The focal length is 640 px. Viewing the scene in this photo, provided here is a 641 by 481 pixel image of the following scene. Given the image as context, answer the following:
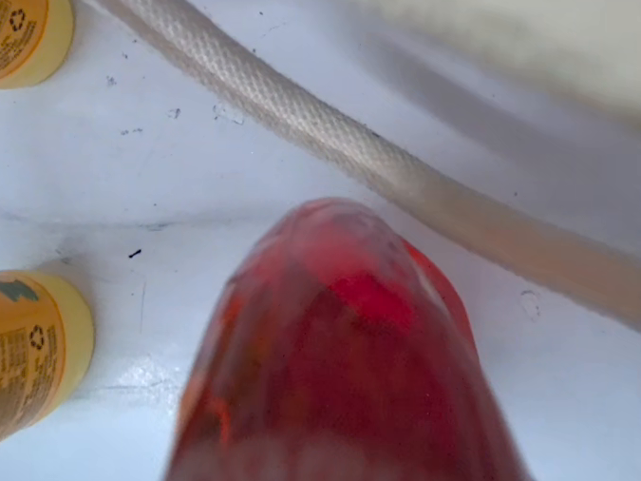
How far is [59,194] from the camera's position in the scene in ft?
0.878

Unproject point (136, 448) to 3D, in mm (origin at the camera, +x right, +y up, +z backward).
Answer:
(-71, -74, -270)

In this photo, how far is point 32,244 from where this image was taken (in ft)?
0.888

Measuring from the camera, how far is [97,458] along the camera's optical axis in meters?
0.272

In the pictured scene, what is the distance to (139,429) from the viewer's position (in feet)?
0.882

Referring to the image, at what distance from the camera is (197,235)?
0.260m

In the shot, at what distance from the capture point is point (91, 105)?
264 mm

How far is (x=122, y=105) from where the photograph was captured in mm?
262

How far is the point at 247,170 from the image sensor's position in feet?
0.838

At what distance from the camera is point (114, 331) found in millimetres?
268

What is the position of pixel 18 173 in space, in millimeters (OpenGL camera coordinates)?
(-122, 27, -270)
